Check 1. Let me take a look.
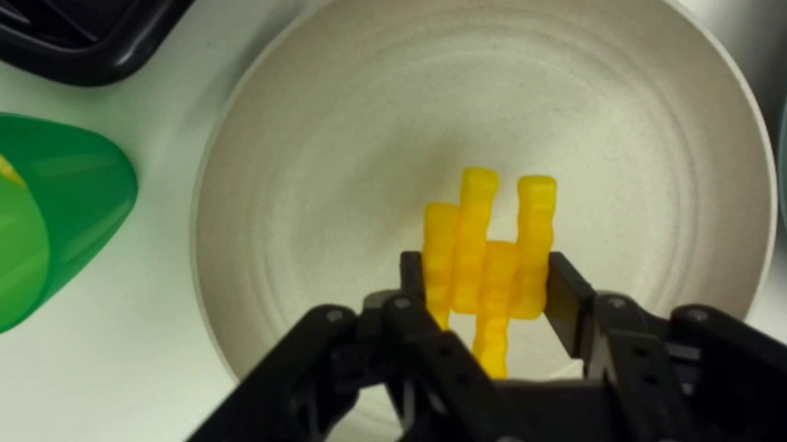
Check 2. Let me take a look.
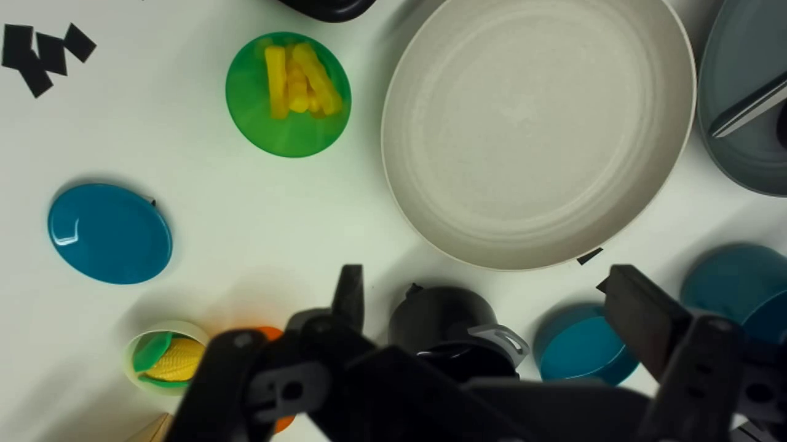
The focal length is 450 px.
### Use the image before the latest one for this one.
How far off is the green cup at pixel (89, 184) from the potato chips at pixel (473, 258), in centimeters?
Around 14.3 centimeters, point to point.

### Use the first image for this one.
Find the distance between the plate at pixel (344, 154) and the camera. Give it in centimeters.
Roughly 20.9 centimeters from the viewpoint.

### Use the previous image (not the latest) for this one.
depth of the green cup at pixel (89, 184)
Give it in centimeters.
Approximately 16.6 centimeters.

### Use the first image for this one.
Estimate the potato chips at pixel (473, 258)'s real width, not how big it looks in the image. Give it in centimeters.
About 1.1 centimeters across.

